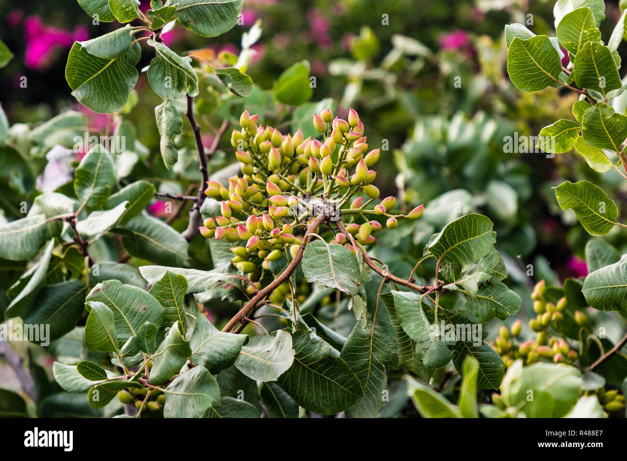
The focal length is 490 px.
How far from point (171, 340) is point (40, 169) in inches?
39.2

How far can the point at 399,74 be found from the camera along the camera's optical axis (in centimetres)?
247

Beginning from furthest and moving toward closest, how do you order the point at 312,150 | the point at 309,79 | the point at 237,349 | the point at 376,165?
1. the point at 376,165
2. the point at 309,79
3. the point at 312,150
4. the point at 237,349

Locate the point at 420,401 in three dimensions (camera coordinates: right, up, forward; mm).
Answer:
(97, -154, 444)

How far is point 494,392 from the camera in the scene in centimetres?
95

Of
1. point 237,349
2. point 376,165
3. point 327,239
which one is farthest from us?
point 376,165

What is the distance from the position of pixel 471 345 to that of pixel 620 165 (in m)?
0.99

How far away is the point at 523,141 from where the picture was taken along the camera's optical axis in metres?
1.79

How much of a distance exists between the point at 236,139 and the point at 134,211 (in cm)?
23

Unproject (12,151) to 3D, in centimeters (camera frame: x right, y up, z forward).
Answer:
(-74, 19, 121)

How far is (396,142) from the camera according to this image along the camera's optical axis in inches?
127

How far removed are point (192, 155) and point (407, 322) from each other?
72 centimetres

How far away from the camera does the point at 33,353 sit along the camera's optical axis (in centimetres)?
128

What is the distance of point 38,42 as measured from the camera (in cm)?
363

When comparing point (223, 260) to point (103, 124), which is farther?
point (103, 124)

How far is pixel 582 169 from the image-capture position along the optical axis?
5.68 feet

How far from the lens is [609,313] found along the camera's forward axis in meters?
1.09

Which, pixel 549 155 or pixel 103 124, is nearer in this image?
pixel 549 155

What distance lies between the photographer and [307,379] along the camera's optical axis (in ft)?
1.99

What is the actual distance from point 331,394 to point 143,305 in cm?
25

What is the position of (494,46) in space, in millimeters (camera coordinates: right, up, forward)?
(890, 904, 2420)

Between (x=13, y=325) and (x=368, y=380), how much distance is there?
77 centimetres

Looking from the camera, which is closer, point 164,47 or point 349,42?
point 164,47
